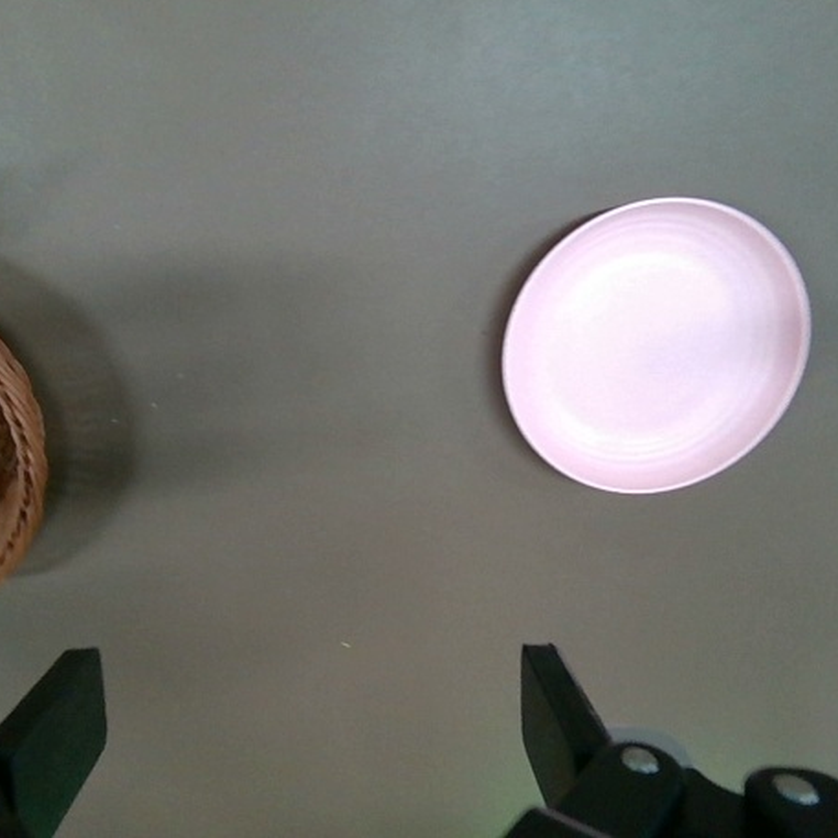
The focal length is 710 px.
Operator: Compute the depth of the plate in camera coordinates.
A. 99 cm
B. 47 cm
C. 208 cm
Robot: B
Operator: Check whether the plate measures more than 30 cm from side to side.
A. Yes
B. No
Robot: B
